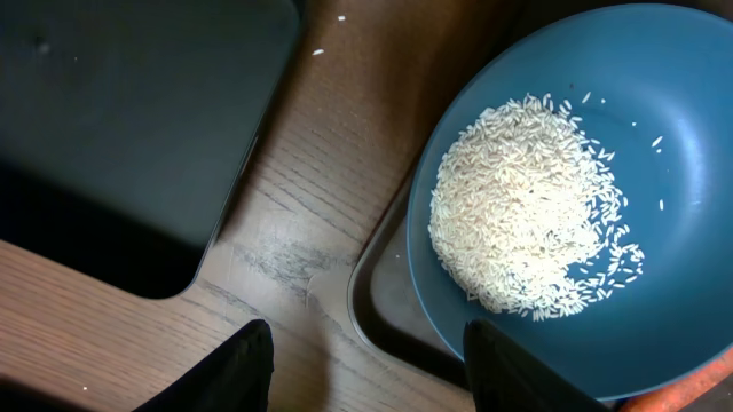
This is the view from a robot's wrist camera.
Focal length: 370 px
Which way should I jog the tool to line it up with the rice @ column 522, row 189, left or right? Right, as far as I can tell.
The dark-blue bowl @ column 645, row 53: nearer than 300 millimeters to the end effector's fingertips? yes
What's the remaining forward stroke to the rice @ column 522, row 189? It's 12.7 centimeters.
